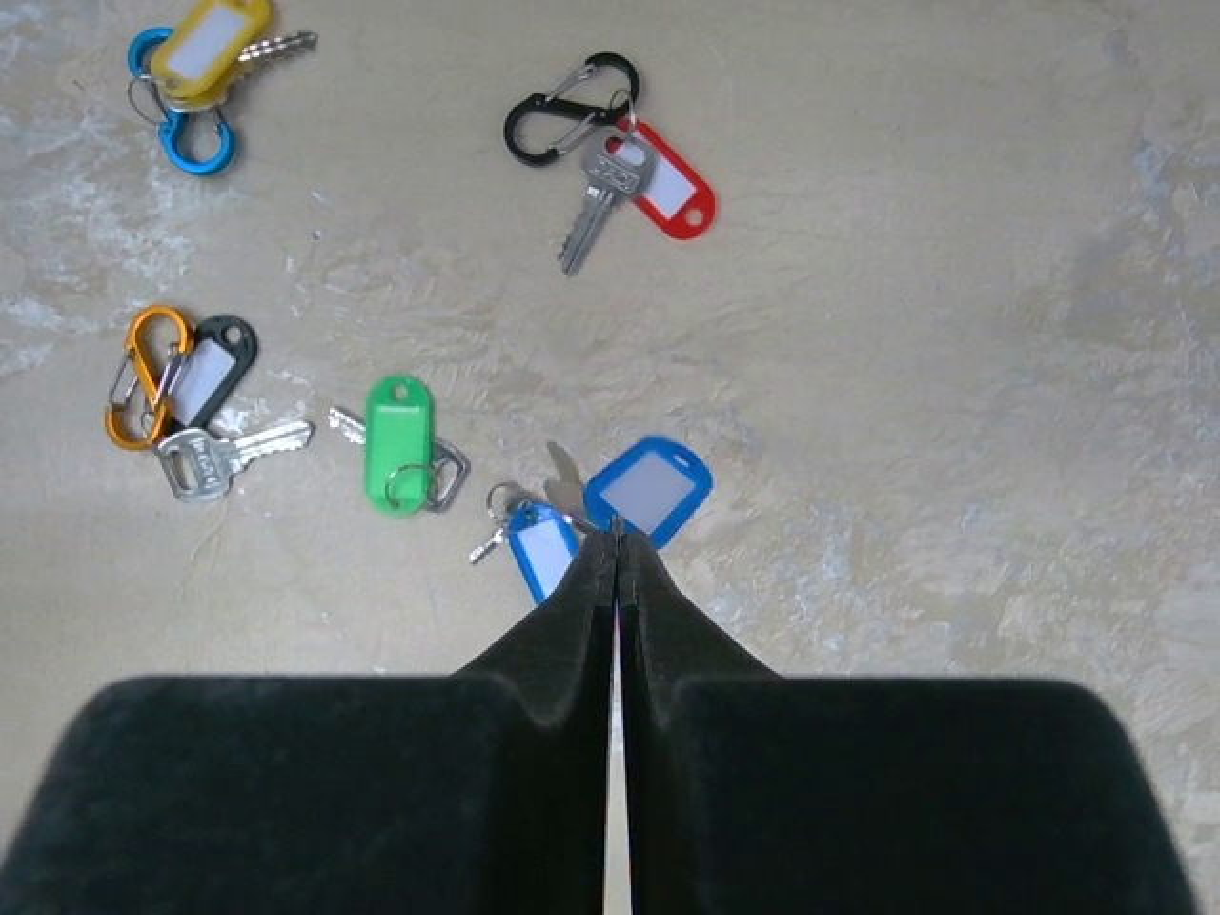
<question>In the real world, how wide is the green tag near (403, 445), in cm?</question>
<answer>approx. 2.4 cm</answer>
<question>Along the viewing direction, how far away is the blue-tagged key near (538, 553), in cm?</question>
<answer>approx. 26.3 cm</answer>
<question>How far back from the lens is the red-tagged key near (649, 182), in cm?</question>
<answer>approx. 26.0 cm</answer>
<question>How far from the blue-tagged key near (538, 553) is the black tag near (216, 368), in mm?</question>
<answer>approx. 130 mm</answer>
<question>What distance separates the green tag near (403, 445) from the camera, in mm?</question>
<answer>approx. 260 mm</answer>
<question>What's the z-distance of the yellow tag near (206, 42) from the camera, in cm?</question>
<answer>approx. 24.8 cm</answer>
